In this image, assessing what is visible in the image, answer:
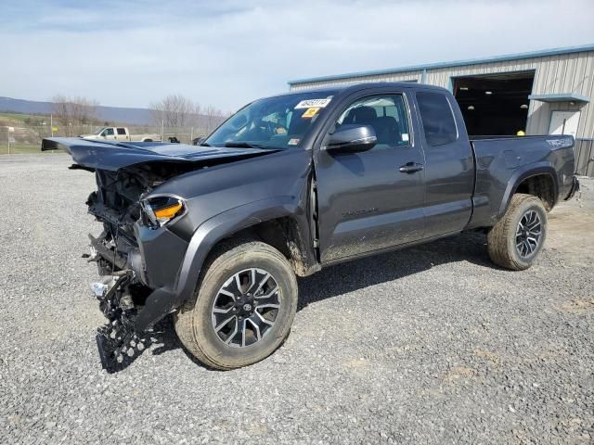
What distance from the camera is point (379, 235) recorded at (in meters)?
3.76

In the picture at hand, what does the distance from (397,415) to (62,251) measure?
4.68m

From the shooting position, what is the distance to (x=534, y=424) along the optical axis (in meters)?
2.49

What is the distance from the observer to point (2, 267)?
4.92 metres

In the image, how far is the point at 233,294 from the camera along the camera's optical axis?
9.75 ft

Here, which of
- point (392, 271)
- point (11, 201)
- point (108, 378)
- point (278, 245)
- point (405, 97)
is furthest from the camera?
point (11, 201)

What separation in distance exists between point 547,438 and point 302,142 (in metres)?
2.38

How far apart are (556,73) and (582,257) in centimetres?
1449

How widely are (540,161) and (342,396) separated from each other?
3788mm

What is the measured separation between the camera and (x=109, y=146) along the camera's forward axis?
332 cm

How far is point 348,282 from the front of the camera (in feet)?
15.4

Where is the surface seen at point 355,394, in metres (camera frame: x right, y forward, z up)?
(0.36, 2.76, -1.05)

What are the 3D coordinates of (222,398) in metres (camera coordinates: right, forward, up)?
(-0.45, 2.73, -1.07)

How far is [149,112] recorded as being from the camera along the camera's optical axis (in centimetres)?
5359

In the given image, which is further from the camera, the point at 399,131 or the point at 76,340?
the point at 399,131

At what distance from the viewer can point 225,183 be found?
113 inches

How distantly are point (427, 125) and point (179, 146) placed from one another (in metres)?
2.24

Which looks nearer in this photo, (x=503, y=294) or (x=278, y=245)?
(x=278, y=245)

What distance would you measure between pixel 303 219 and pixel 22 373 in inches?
82.7

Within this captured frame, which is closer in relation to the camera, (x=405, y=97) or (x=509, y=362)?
(x=509, y=362)

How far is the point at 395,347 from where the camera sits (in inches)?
132

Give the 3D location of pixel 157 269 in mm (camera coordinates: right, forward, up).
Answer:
(-830, 2676, -278)

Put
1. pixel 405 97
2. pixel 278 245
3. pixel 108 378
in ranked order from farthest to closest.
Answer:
pixel 405 97 → pixel 278 245 → pixel 108 378
